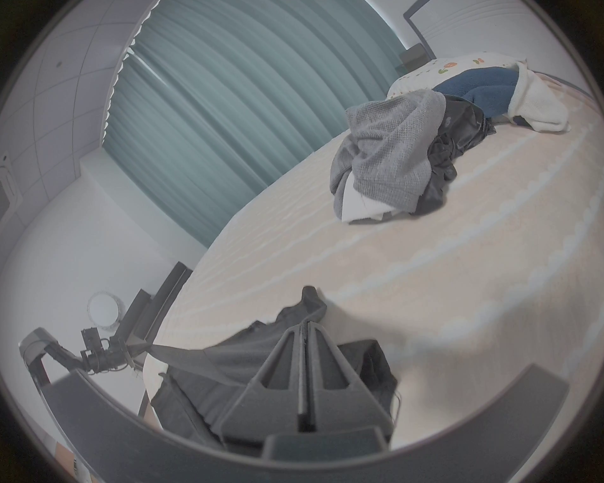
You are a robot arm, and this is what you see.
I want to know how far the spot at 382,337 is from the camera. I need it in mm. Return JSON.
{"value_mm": 125}
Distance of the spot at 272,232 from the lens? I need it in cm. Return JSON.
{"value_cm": 49.1}
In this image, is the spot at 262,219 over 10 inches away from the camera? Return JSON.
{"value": true}
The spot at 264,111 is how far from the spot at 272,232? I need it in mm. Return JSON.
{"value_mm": 1234}
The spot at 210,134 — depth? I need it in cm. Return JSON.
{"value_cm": 127.8}
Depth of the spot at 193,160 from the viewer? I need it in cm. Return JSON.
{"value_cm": 148.0}
